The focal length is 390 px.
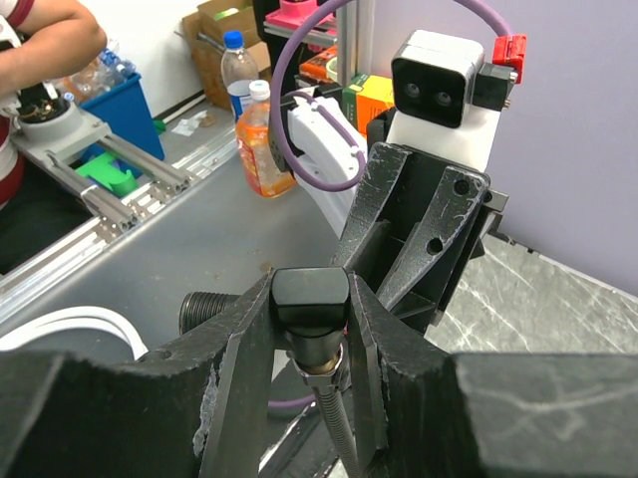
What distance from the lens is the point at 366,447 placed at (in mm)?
73

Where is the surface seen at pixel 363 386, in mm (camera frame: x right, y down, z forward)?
(7, 29, 75)

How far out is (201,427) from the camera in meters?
0.06

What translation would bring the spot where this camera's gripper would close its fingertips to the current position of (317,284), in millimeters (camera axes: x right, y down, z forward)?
(3, -4, -27)

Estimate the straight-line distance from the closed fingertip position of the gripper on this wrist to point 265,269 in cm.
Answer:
48.3

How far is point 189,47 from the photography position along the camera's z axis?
2.33 m

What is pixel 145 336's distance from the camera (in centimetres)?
55.2

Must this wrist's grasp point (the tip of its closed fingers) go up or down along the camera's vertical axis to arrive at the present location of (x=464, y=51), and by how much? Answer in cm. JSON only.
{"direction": "up", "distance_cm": 11.0}

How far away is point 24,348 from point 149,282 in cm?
18.2

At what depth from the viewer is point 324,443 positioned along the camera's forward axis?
0.45 m

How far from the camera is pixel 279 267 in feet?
2.05

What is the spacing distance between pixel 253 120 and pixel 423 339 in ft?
1.97

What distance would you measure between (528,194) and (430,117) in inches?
18.63

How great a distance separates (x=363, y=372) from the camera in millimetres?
76

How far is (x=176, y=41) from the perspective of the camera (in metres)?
2.27

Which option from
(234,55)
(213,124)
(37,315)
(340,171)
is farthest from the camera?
(213,124)

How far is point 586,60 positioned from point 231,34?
1.701ft

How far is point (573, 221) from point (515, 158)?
0.13m

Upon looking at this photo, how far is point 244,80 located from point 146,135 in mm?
1555

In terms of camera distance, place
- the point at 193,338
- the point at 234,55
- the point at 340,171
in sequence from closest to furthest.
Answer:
the point at 193,338, the point at 340,171, the point at 234,55

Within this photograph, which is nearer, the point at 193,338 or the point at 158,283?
the point at 193,338

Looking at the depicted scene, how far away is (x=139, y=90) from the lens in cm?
184.6

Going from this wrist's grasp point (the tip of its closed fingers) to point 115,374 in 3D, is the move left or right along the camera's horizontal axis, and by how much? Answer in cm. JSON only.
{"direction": "left", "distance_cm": 1.7}

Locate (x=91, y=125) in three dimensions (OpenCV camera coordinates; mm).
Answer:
(-505, -239, 833)

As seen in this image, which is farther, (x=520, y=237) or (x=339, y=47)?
(x=520, y=237)

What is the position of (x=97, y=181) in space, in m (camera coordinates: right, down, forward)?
(-0.462, -0.112, 0.784)

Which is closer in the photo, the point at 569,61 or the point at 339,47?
the point at 569,61
